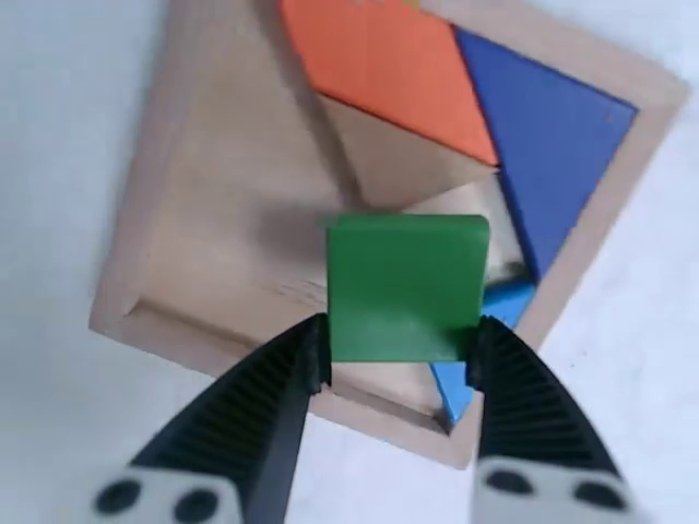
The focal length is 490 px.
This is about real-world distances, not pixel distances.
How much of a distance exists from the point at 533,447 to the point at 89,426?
0.449ft

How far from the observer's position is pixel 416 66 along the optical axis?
4.49 inches

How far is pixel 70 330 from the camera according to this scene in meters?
0.145

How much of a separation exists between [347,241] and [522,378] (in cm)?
4.7

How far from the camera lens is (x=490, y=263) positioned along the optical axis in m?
0.136

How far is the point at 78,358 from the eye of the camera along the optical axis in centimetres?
14.8

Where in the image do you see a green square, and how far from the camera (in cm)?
(406, 286), 11.4 cm

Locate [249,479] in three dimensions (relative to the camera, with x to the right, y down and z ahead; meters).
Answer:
(-0.018, 0.035, 0.080)

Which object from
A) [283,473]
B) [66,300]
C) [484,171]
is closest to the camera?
[283,473]

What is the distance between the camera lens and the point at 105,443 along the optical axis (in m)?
0.157

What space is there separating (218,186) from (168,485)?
79mm

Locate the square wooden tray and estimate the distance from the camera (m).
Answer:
(129, 319), 0.143 m

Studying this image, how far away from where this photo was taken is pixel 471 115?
117 mm

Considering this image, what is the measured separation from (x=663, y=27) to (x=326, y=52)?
0.083 m

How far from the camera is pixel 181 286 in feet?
0.459

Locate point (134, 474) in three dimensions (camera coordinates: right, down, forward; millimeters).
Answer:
(-35, 33, 77)

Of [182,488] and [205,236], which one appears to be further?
[205,236]

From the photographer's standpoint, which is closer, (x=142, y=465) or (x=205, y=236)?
(x=142, y=465)

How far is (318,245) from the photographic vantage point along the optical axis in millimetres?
136
